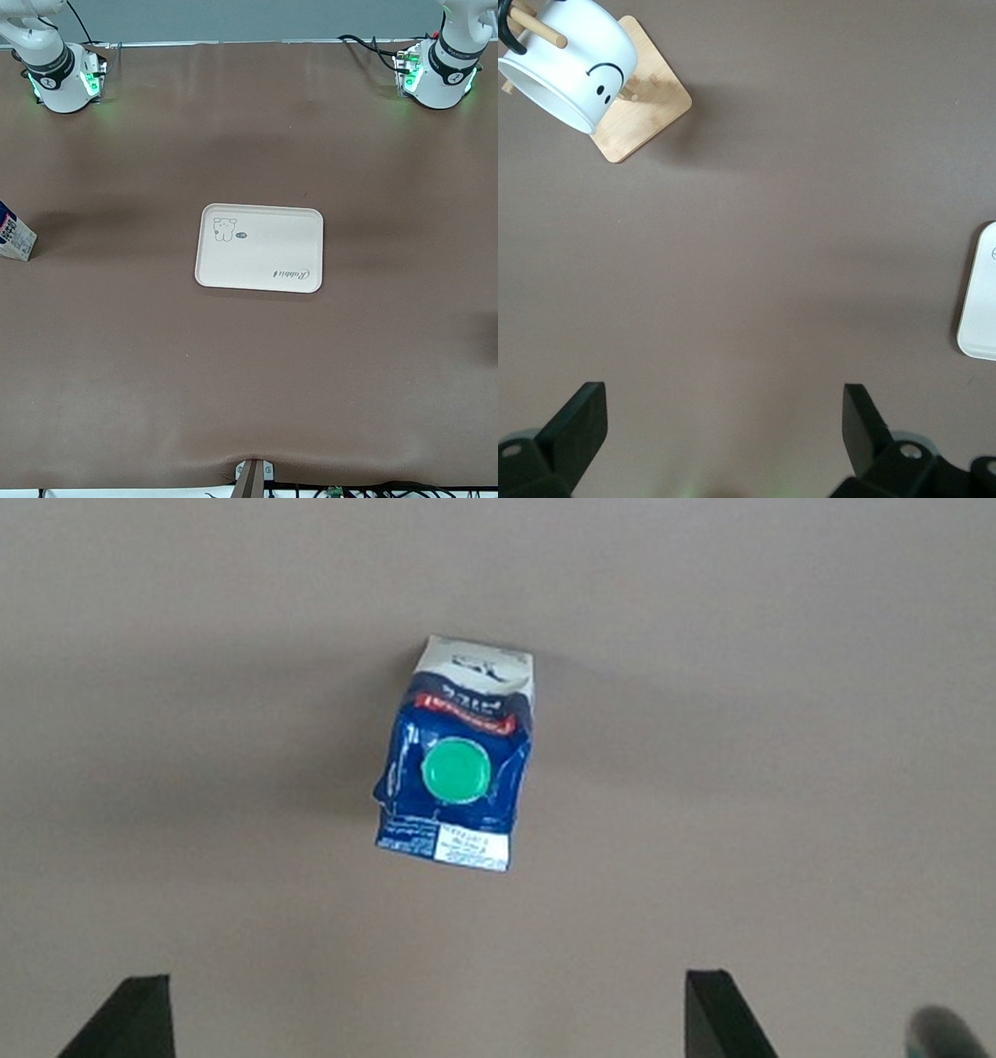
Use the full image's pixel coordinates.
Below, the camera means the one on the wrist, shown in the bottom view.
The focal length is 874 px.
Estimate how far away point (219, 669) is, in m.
0.64
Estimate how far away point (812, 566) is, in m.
0.62
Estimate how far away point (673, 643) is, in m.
0.63
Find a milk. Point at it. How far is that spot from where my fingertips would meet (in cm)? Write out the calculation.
Where the fingertips would meet: pixel (428, 987), depth ≈ 16.4 cm
Milk: pixel (462, 762), depth ≈ 43.3 cm
Forward = object depth − fingertip depth = 43.3 − 16.4 = 26.9 cm
Right of the fingertips ≈ -0.1 cm
Down from the fingertips ≈ -1.4 cm
Total distance = √(forward² + right² + down²) = √(26.9² + (-0.1)² + (-1.4)²) = 26.9 cm
